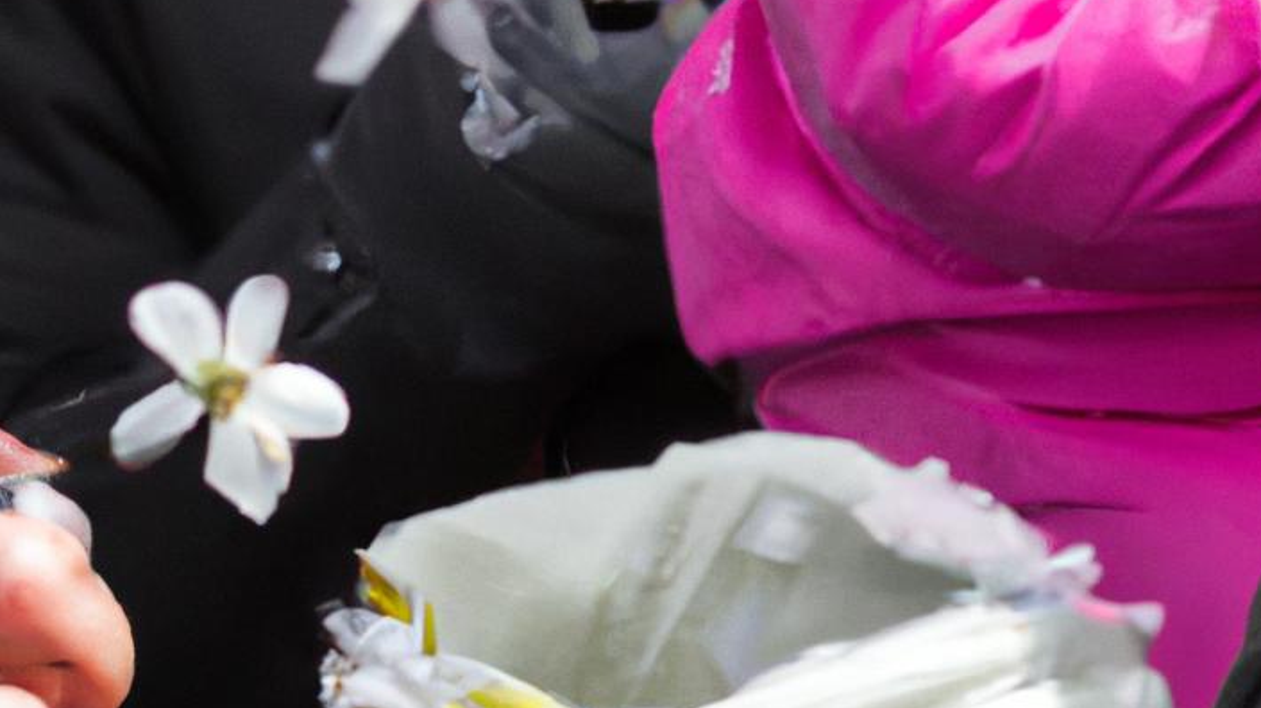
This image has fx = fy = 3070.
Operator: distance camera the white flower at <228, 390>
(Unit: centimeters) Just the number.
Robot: 53.5
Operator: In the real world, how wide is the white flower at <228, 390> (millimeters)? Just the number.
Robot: 41
